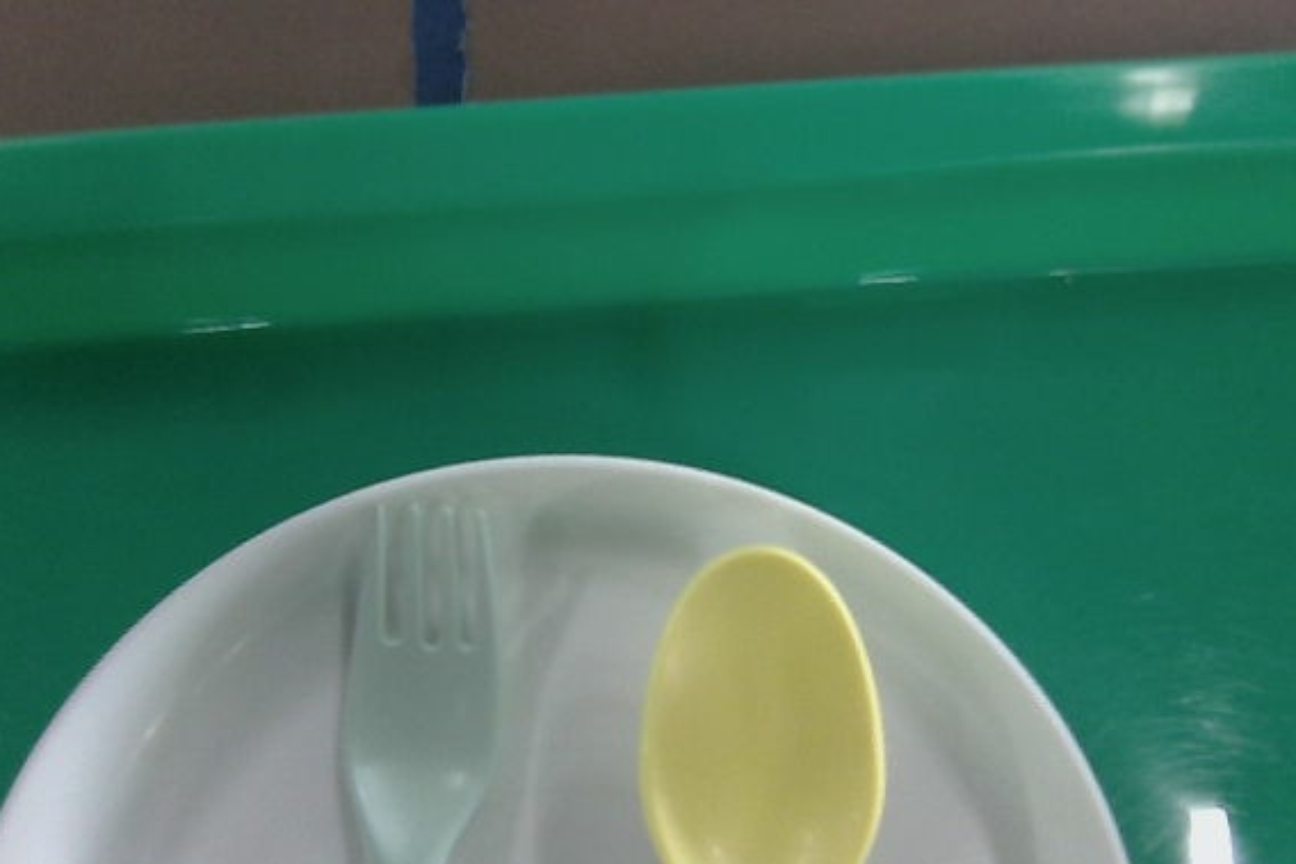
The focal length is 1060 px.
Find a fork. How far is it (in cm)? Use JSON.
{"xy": [420, 721], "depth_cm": 17.4}
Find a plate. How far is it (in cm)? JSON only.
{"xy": [1002, 856], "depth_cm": 17.9}
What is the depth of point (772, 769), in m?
0.153
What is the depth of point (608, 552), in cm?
17.8
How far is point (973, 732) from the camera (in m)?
0.177
